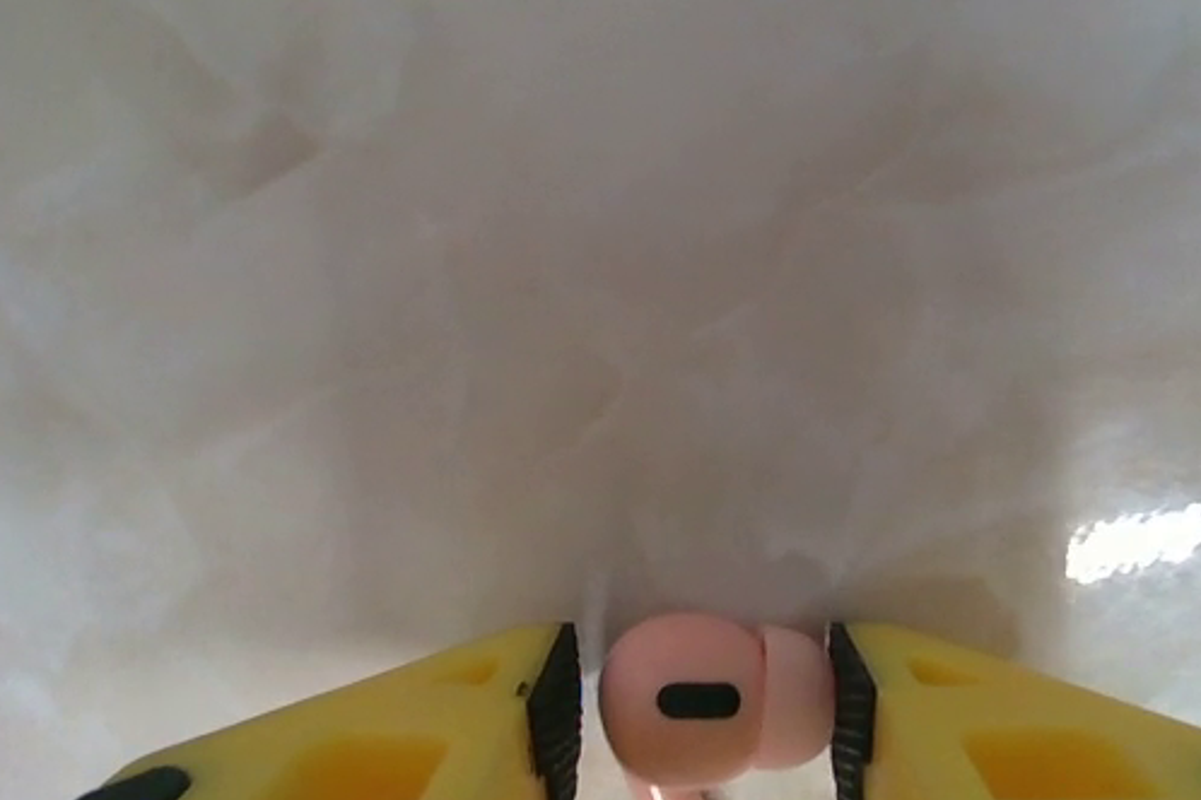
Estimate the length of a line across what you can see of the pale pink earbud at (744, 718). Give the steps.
Physical size ≈ 2.1 cm
Edges: (628, 771), (830, 680)
Size in the image = √((830 - 628)² + (771 - 680)²) = 222 px
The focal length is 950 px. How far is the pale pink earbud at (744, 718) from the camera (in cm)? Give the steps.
Distance = focal length × physical size / size in the image = 950 × 2.1 / 222 = 9.0 cm
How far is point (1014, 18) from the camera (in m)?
0.075
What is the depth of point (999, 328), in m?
0.083
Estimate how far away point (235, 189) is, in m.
0.086
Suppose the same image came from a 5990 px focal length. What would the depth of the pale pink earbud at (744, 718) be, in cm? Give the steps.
Distance = focal length × physical size / size in the image = 5990 × 2.1 / 222 = 56.7 cm
